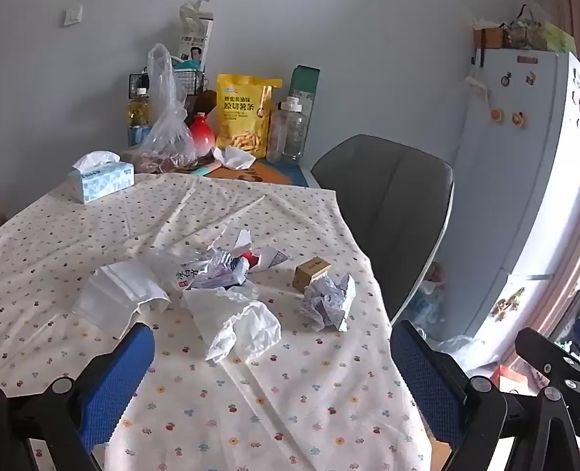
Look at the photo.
What's the distance to the scattered trash seen at (221, 293) from the camera position?
=> From the lens, the scattered trash seen at (221, 293) is about 0.292 m away.
Does the surface at (218, 349) sit beyond the 0.17 m mark from the camera? True or false?
=> true
Depth to the surface at (76, 330), please.
=> Relative to the camera, the surface at (76, 330) sits at a depth of 0.242 m.
